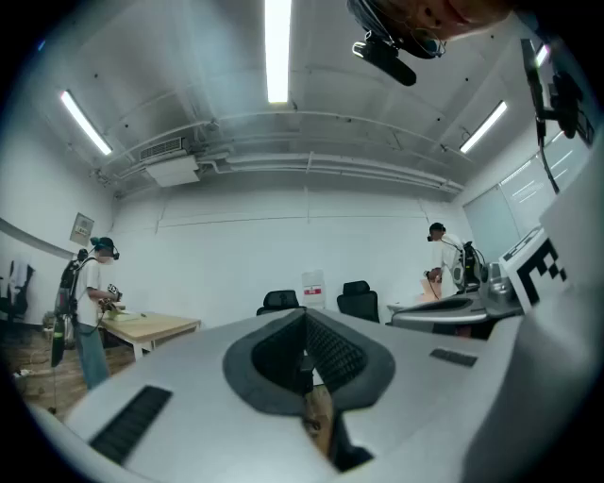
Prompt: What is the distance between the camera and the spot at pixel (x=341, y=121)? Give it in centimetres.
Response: About 187.8cm.

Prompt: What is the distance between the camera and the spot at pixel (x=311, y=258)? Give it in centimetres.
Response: About 173.8cm.

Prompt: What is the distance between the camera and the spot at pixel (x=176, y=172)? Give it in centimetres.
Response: About 152.5cm.

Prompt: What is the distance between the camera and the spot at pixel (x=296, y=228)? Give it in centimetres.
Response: About 185.0cm.

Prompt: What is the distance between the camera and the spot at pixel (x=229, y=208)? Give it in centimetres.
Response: About 186.6cm.

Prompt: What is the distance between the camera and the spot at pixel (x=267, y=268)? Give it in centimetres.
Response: About 165.9cm.

